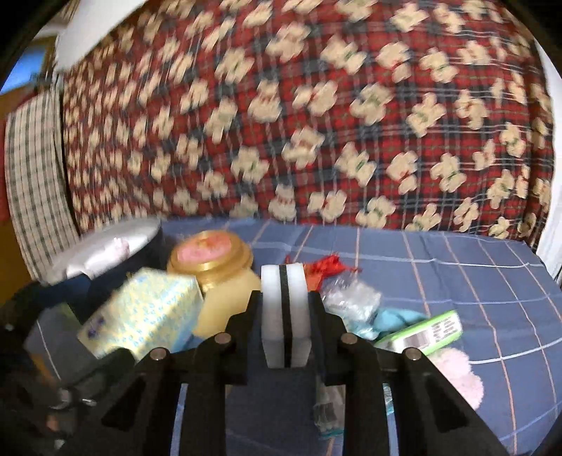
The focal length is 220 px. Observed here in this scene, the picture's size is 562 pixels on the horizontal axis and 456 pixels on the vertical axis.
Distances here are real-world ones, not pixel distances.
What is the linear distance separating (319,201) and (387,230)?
0.475 ft

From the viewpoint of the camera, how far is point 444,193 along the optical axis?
0.320 meters

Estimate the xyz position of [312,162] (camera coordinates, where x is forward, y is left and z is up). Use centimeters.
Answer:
(37.1, -5.3, 14.3)

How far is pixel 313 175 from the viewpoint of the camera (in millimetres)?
385

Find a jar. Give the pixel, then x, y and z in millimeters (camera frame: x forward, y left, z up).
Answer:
(218,273), at (234, 73, -36)

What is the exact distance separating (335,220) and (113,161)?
2.173 ft

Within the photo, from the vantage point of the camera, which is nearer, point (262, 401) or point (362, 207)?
point (262, 401)

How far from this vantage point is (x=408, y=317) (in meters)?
0.177

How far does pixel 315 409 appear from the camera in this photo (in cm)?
12.2

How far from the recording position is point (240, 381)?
2.47 inches

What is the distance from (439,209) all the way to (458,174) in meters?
0.082

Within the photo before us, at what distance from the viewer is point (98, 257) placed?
353 mm

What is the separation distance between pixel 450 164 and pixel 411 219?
0.456 ft

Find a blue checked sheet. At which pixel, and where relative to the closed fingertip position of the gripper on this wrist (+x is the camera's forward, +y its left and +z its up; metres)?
(457,280), offset (0.100, -0.245, -0.019)

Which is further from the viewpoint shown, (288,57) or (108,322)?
(288,57)

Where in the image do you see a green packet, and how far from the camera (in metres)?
(422, 333), 0.123 metres

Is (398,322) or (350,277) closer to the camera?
(398,322)

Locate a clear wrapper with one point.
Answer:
(351, 298)

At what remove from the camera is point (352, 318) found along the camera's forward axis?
0.195 meters

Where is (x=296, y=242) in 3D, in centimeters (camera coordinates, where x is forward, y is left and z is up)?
(37.1, -2.3, -0.2)

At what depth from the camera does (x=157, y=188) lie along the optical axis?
48.8 centimetres
